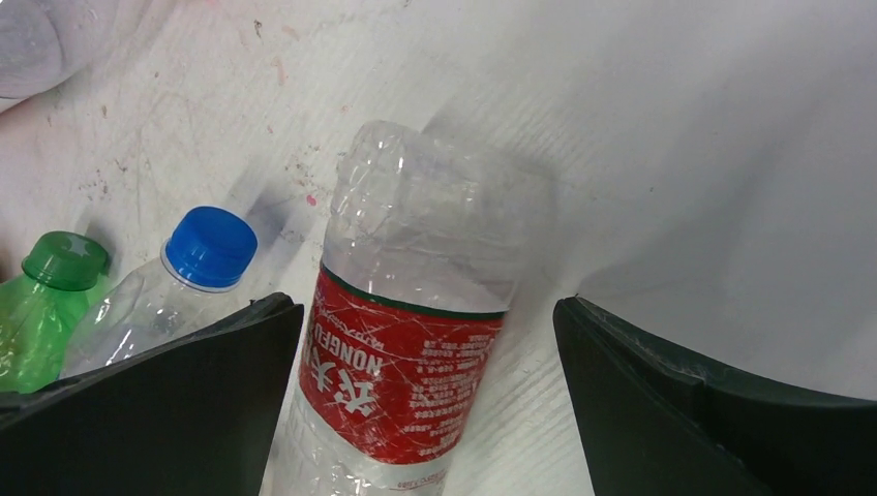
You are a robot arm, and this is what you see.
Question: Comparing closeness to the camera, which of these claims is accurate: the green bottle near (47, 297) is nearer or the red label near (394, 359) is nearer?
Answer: The red label is nearer.

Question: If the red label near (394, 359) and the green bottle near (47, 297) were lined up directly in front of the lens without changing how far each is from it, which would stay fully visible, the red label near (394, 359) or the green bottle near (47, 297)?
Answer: The red label.

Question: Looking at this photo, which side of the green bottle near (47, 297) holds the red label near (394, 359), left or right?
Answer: Right.

